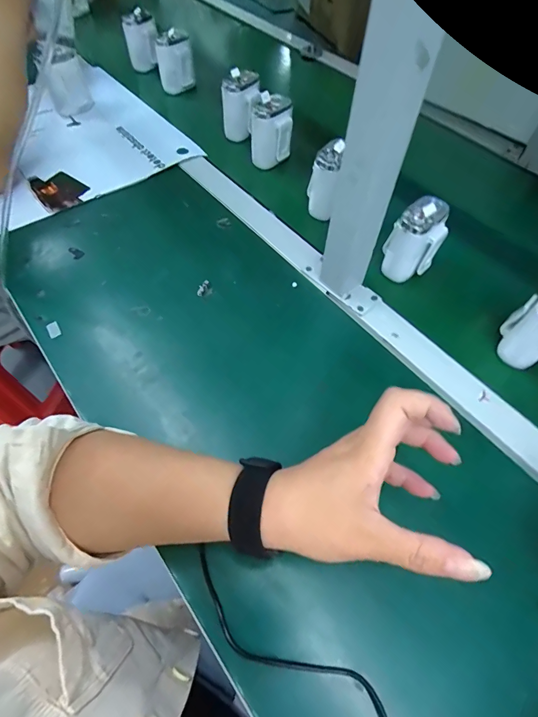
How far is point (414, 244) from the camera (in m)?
0.411
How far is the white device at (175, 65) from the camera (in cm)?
67.1
